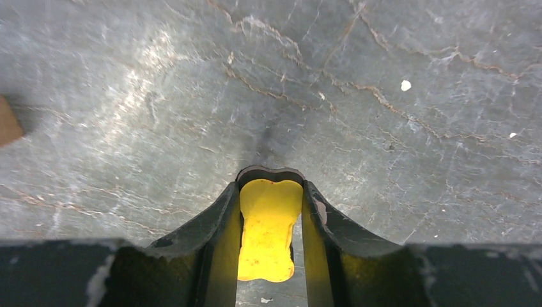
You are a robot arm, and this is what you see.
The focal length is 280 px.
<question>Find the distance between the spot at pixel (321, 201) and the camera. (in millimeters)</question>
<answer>about 113 millimeters</answer>
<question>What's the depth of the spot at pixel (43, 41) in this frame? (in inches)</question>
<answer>about 5.6 inches</answer>
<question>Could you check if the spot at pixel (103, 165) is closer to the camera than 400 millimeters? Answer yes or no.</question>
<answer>yes</answer>
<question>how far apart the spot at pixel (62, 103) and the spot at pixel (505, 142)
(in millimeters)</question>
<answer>about 297 millimeters</answer>
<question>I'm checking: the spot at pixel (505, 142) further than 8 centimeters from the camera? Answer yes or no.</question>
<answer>yes</answer>
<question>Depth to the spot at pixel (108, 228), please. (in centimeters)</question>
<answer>about 19.1 centimeters</answer>
